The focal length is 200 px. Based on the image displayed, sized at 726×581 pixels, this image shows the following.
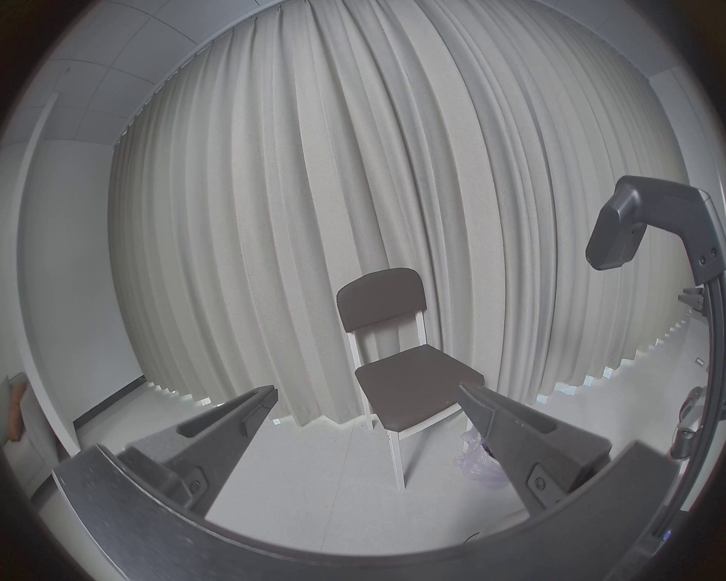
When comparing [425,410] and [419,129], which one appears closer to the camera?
[425,410]

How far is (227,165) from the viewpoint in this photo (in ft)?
2.38

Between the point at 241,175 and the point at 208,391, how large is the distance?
4.580 feet

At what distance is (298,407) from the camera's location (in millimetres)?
959

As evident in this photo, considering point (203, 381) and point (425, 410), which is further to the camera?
point (203, 381)

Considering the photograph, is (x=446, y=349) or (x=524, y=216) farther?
(x=446, y=349)

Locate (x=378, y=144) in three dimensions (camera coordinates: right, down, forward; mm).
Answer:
(74, -642, 734)

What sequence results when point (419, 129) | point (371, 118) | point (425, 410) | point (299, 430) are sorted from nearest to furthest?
point (425, 410), point (419, 129), point (371, 118), point (299, 430)

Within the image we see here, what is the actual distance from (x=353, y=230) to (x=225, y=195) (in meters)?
0.64

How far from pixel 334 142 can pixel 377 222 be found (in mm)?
396

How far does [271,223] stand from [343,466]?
3.802ft

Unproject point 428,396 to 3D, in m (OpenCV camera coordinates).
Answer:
(0.205, 0.322, 0.536)

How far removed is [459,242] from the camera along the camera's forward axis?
677 millimetres

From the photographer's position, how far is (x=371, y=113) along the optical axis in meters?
0.69

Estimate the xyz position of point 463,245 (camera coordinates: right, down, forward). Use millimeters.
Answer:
(387, -176, 690)

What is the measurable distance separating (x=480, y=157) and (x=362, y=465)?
1.37m

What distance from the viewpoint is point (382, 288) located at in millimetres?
788

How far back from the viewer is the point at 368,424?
0.90 metres

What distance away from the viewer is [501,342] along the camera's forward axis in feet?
2.30

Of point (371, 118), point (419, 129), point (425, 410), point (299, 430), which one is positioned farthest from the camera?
point (299, 430)

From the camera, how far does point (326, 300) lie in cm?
84.6

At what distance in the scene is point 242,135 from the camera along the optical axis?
26.87 inches

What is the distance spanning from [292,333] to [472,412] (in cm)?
94.6
